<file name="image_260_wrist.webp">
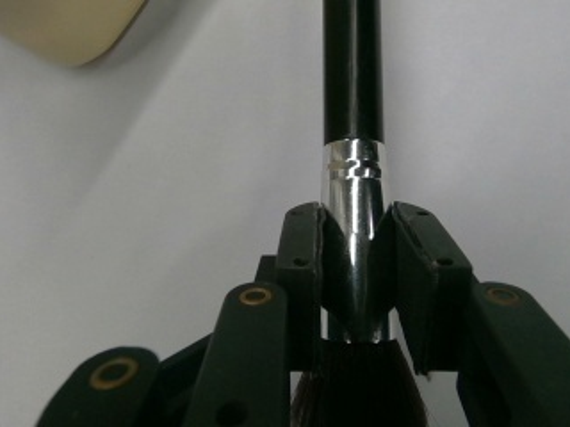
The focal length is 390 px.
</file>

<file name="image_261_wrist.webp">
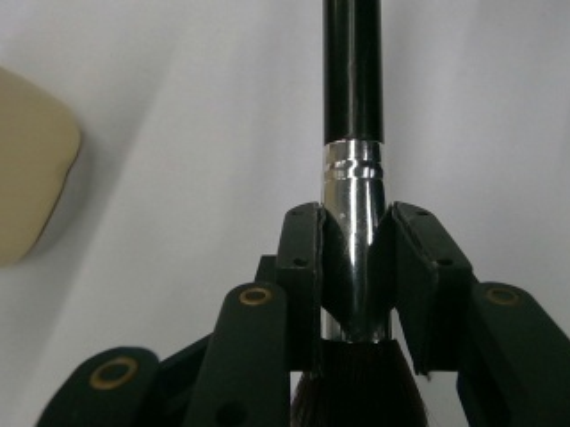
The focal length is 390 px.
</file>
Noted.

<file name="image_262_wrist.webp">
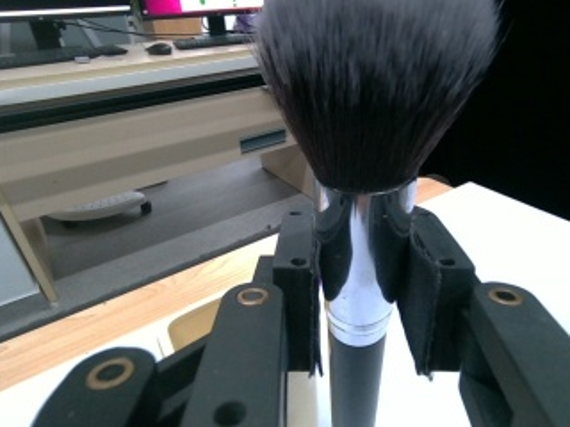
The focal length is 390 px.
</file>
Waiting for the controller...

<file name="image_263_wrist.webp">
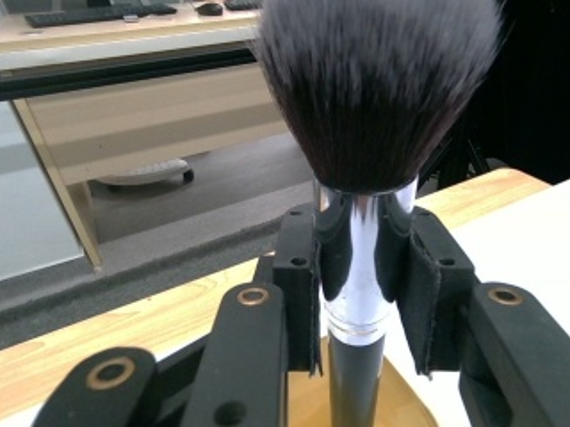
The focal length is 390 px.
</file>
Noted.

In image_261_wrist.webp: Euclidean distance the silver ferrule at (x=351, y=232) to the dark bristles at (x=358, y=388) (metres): 0.032
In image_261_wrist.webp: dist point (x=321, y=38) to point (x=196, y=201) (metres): 0.097
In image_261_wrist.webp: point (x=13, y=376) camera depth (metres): 0.188
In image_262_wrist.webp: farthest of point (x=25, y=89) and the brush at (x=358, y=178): point (x=25, y=89)
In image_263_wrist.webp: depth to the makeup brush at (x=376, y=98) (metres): 0.063
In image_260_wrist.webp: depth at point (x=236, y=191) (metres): 0.145
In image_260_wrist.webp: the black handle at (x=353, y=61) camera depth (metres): 0.086
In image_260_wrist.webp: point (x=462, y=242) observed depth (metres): 0.127
